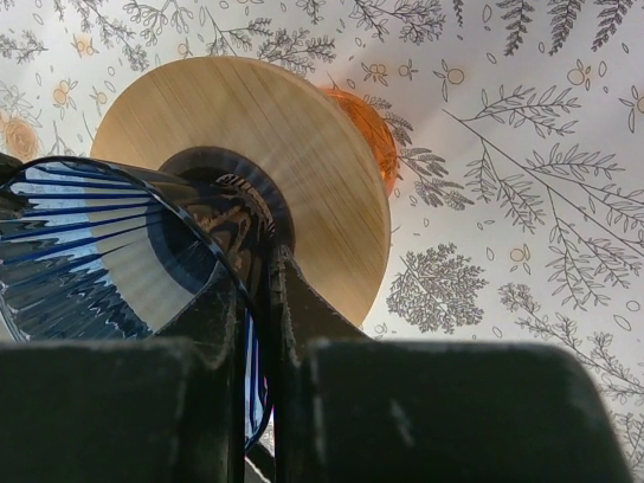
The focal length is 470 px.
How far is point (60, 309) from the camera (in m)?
0.16
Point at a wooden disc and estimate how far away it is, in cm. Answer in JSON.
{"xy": [246, 107], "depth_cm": 15.0}
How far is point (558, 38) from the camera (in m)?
0.23
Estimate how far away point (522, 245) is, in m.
0.26
